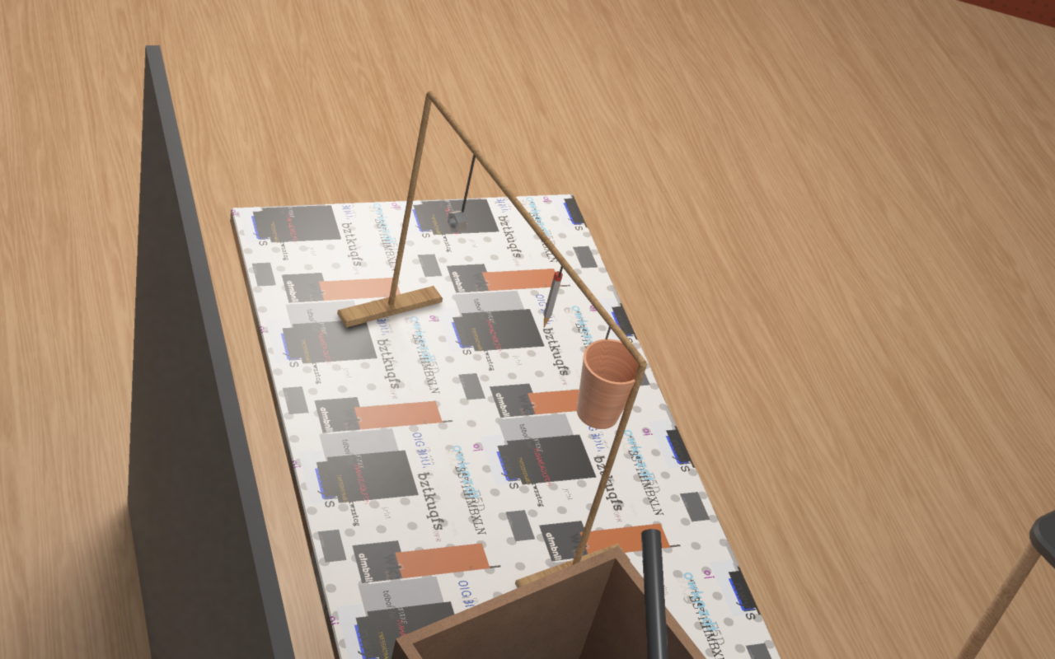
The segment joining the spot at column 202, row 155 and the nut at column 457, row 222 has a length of 1.67 meters.
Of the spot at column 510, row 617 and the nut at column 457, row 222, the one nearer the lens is the spot at column 510, row 617.
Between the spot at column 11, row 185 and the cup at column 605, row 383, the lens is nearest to the cup at column 605, row 383.
